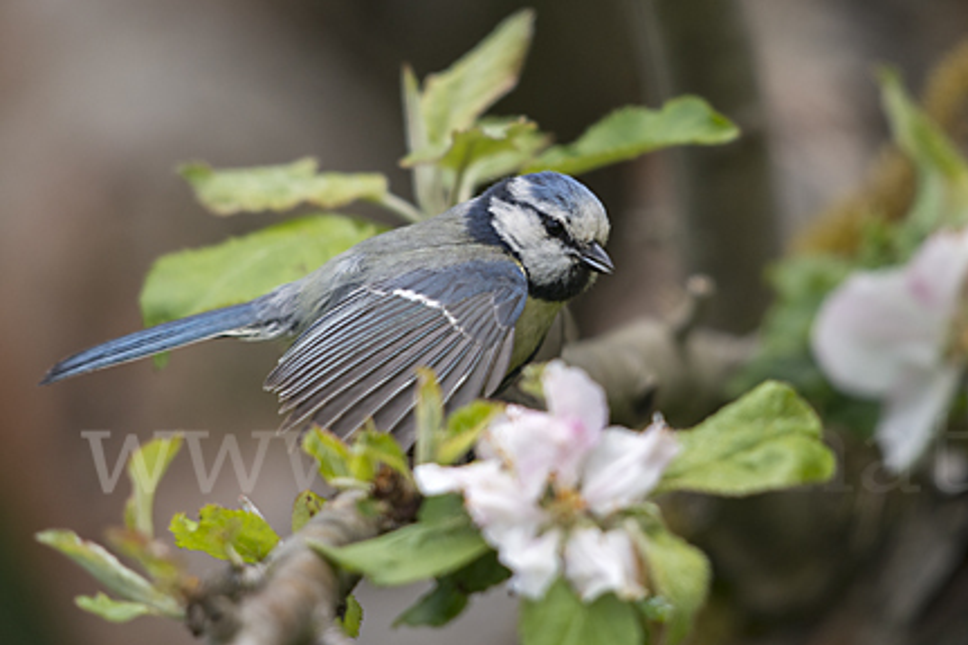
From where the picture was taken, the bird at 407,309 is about 27 centimeters away.
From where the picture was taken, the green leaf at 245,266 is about 30 centimeters away.
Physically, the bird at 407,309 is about 10 centimeters in length.
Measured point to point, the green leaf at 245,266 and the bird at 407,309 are 5 centimeters apart.
